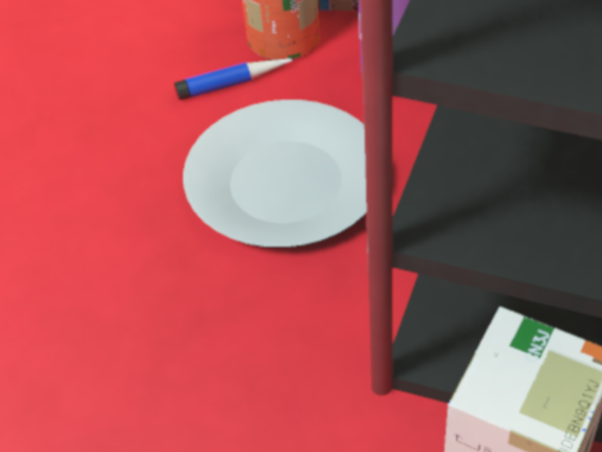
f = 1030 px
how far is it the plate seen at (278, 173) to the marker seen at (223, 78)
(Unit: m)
0.116 m
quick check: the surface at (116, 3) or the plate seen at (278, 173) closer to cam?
the plate seen at (278, 173)
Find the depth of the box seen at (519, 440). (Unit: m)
0.479 m
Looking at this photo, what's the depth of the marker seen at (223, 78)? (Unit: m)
0.908 m
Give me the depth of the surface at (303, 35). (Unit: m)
0.919 m
